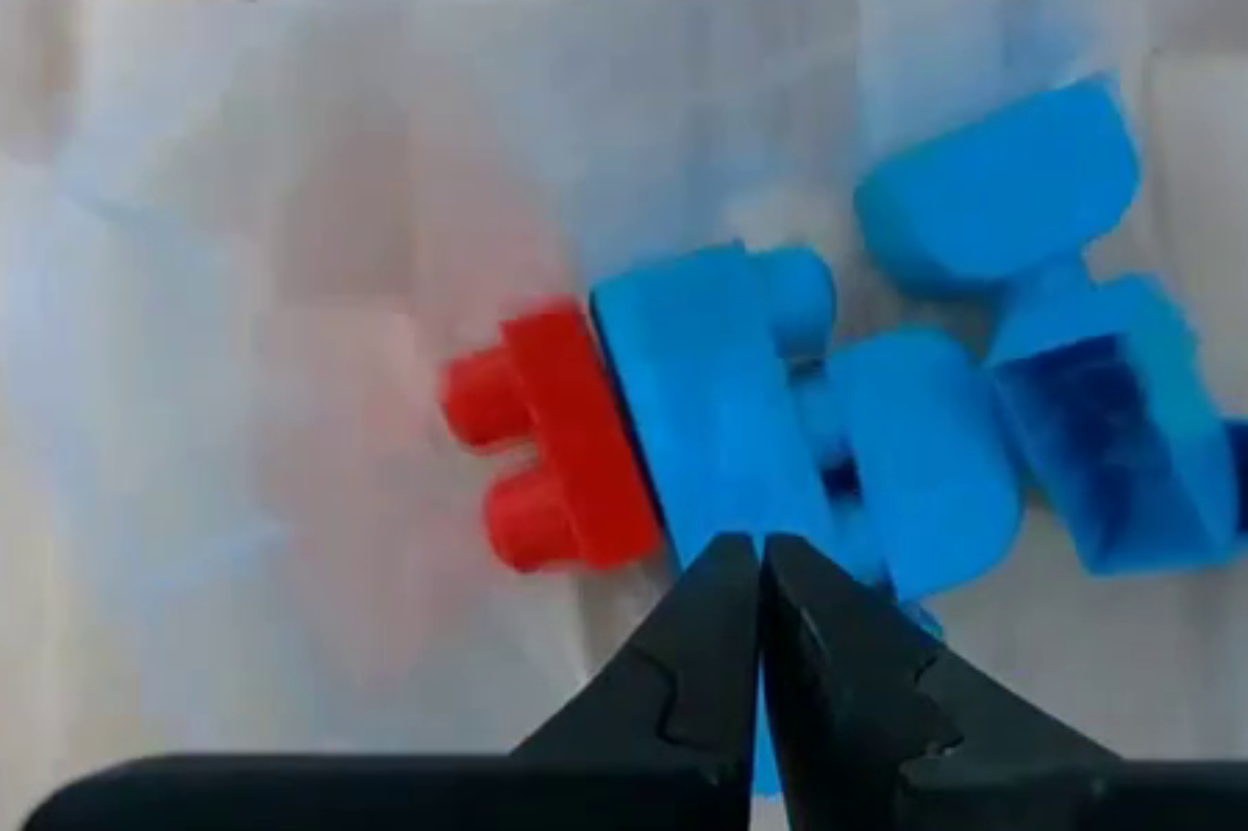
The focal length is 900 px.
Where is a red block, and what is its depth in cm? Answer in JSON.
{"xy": [523, 390], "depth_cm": 21.2}
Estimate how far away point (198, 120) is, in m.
0.251
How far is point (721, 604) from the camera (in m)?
0.083
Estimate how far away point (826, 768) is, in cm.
7.5
